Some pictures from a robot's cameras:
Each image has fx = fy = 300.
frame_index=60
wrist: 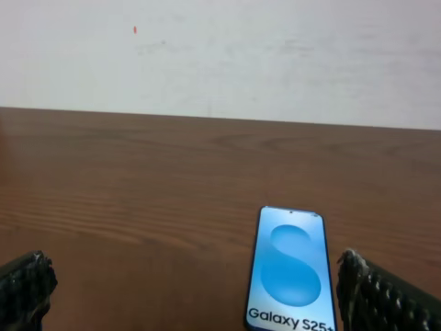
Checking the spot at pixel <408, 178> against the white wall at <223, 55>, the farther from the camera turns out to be the white wall at <223, 55>.
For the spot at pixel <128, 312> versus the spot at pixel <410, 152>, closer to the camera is the spot at pixel <128, 312>.
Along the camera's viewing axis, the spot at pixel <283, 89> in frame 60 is 57.3 cm out.
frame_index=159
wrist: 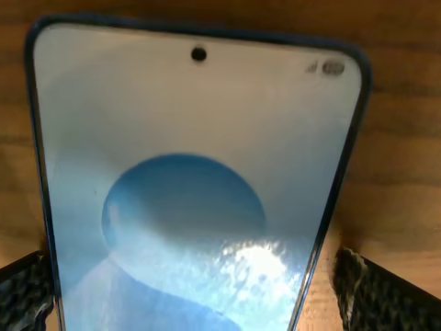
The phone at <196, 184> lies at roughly 7.4 cm from the camera.
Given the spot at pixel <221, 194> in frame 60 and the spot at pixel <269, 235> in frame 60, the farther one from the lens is the spot at pixel <221, 194> in frame 60.
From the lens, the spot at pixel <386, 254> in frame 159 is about 9.2 cm away.
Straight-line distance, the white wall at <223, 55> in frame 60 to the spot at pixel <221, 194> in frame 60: 28.0 cm.
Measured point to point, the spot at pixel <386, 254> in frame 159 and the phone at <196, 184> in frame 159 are 6.2 cm apart.
